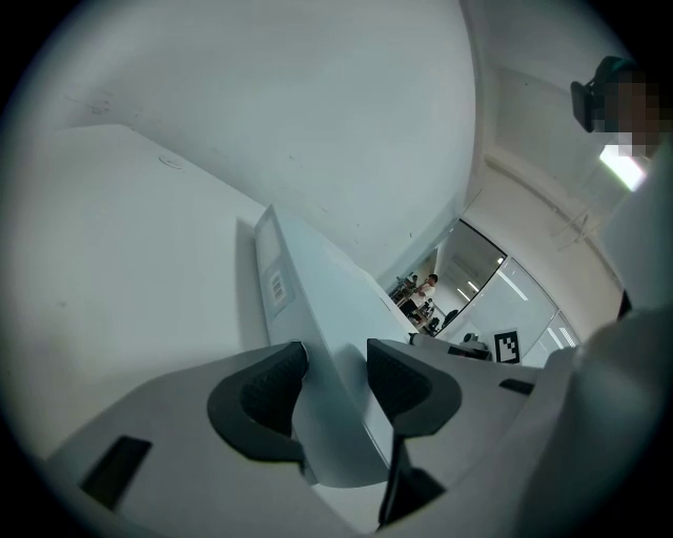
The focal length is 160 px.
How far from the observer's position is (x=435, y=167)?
0.88 meters

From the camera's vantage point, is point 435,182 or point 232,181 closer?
point 232,181

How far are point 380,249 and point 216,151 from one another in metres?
1.17

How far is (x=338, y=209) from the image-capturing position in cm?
75.8

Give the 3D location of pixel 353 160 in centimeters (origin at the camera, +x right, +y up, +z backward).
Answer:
(7.7, 45.1, -60.0)

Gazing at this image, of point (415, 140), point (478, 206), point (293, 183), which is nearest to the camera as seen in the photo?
point (293, 183)

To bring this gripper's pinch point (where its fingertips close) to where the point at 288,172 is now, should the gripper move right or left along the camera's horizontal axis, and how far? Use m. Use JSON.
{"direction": "left", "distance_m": 0.178}

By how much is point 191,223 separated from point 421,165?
1102 mm

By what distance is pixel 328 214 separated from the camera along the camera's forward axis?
2.466 ft

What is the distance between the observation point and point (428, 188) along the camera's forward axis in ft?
3.30

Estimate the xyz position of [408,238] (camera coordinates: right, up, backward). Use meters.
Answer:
(0.666, 0.258, -1.367)

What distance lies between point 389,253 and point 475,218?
1347mm

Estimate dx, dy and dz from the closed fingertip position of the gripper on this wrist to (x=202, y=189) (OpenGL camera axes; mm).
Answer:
(-267, 203, -128)

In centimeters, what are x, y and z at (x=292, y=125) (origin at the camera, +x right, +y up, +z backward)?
(-13.6, 44.8, -39.9)

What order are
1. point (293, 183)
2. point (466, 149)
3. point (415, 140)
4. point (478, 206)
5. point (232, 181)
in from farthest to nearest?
point (478, 206)
point (466, 149)
point (415, 140)
point (293, 183)
point (232, 181)

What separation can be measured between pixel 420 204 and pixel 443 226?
0.80 metres

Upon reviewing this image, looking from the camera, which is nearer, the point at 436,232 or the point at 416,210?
the point at 416,210

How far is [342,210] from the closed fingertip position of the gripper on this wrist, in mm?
749

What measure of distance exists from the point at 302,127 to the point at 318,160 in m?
0.13

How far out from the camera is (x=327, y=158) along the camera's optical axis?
0.54 meters

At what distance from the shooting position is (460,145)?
32.01 inches

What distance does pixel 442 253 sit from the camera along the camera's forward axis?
3.59m

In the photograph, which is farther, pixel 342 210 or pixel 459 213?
pixel 459 213

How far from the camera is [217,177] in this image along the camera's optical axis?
393 millimetres

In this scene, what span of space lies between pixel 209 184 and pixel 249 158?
0.705 ft

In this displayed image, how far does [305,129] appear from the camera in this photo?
42.8 cm
